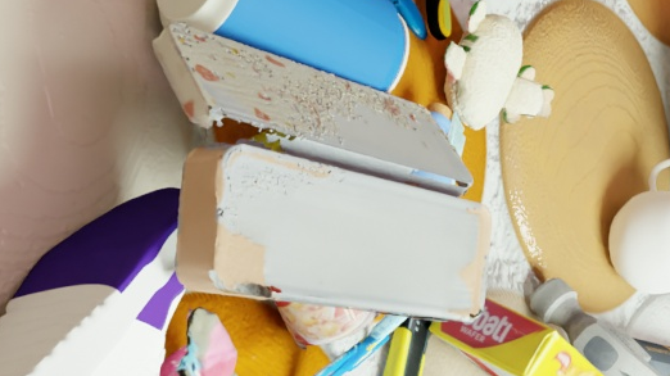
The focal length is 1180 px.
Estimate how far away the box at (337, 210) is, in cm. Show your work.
Opposite edges: (178, 214), (489, 214)
Physical size ≈ 17.0 cm
Size in pixels = 489 − 178 = 311 px
Distance = focal length × physical size ÷ size in pixels = 1180 × 17.0 ÷ 311 = 64.5 cm
